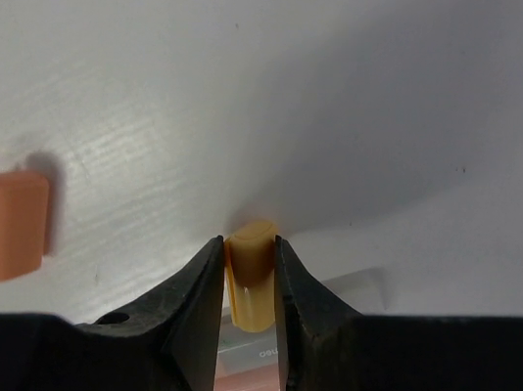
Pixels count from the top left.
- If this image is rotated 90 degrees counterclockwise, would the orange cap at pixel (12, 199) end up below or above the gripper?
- below
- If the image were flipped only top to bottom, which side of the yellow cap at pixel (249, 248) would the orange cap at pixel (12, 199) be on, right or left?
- left
